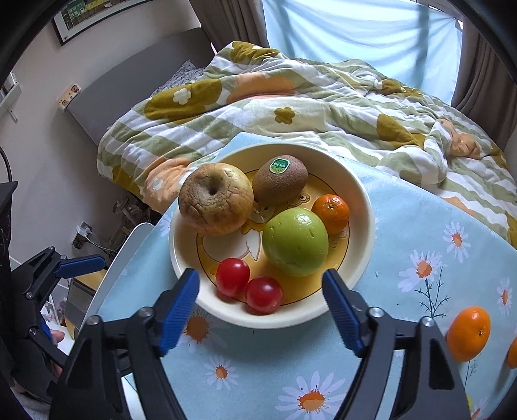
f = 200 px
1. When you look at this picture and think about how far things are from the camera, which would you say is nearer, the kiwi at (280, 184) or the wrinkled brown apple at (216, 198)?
the wrinkled brown apple
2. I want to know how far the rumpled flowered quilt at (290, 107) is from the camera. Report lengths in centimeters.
55.9 centimeters
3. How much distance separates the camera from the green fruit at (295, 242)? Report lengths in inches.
5.5 inches
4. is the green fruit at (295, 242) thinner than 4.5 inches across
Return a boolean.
true
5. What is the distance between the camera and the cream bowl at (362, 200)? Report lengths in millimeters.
168 millimeters
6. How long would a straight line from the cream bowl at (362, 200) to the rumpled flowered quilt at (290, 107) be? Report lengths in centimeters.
52.3 centimeters
